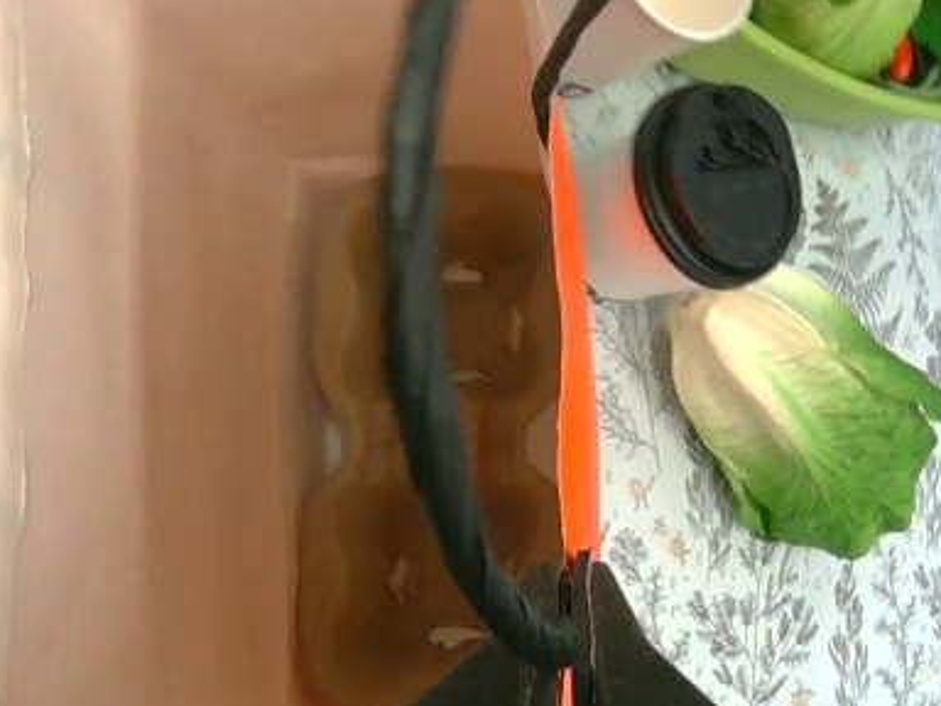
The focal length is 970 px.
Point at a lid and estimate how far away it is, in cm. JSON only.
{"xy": [714, 148], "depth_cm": 40.7}
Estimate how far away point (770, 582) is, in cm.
56.4
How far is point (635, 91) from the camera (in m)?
0.539
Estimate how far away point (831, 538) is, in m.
0.537
